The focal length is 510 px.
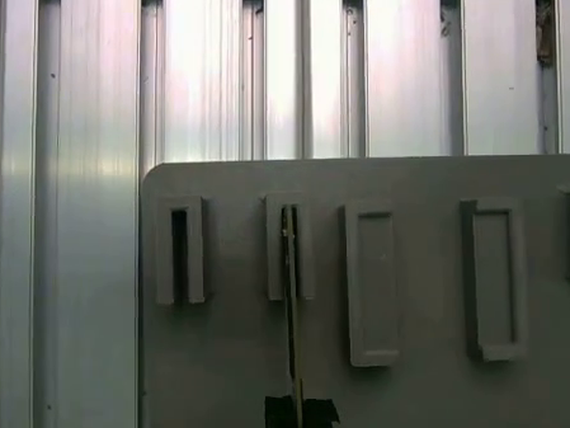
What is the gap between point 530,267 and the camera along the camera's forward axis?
0.19 m

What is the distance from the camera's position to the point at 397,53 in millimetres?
203

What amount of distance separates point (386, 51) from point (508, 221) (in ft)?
0.26

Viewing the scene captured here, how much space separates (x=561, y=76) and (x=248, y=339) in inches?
6.45

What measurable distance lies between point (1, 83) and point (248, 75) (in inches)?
3.78

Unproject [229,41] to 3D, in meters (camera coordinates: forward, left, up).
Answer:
(0.198, 0.022, 0.068)

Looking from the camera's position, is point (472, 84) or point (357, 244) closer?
point (357, 244)

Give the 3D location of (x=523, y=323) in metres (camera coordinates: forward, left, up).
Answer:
(0.182, -0.085, -0.039)

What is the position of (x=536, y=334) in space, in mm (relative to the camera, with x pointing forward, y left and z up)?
(192, -95, -46)

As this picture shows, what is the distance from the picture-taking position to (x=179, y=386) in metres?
0.18

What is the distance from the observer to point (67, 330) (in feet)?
0.61

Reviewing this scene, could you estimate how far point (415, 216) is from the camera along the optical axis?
19.0cm

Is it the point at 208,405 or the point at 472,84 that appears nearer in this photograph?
the point at 208,405

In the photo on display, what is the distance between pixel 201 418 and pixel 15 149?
0.407ft

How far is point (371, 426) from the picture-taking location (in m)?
0.18

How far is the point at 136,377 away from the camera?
0.19 metres

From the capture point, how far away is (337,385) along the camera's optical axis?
184 millimetres

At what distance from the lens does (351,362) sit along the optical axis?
17.6cm

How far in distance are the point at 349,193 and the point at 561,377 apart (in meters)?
0.11

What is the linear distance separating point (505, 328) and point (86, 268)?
0.513 ft

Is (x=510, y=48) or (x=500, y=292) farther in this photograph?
(x=510, y=48)
